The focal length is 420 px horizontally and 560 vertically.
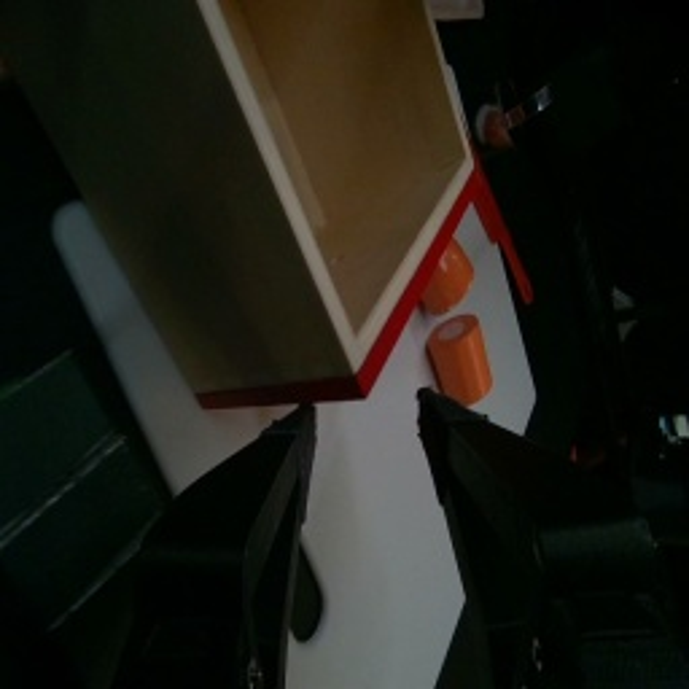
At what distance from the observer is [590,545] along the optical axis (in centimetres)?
7.0

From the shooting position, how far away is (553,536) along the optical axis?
7.1 centimetres

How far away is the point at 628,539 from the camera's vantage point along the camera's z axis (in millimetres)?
70

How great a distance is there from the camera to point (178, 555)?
7.1 cm

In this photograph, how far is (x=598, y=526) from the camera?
0.071 meters
